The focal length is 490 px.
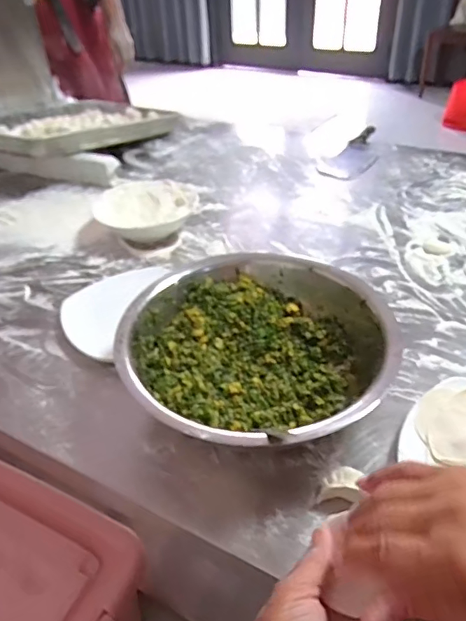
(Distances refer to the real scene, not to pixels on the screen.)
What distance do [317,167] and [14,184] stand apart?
632 mm

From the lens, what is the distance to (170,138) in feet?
3.875

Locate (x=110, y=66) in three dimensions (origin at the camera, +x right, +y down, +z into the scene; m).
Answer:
(-0.380, -0.758, 1.526)

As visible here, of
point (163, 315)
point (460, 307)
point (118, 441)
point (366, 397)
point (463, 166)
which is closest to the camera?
point (366, 397)

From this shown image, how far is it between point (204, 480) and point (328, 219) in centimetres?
53.9

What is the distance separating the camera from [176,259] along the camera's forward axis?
2.528ft

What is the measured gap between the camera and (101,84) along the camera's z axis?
5.019ft

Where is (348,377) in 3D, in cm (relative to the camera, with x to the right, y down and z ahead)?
(12.7, 7.4, 54.1)

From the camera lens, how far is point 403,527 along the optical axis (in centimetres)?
26.4

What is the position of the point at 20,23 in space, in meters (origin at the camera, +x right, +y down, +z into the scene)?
(-0.471, -0.636, 1.090)

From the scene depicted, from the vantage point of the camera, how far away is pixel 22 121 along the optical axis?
113.3cm

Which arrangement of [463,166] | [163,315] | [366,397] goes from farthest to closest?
1. [463,166]
2. [163,315]
3. [366,397]

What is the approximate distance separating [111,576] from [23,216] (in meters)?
0.617

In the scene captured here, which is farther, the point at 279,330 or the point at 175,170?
the point at 175,170

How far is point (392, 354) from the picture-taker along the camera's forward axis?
18.74 inches

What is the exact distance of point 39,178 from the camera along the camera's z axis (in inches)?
40.49

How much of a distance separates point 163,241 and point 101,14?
3.210 ft

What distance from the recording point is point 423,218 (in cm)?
83.9

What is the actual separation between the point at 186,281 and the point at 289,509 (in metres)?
0.291

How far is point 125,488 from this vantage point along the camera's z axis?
45.9 centimetres

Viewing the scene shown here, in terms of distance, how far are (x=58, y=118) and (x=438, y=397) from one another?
3.594 ft

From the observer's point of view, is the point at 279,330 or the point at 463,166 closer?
the point at 279,330

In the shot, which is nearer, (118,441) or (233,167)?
(118,441)
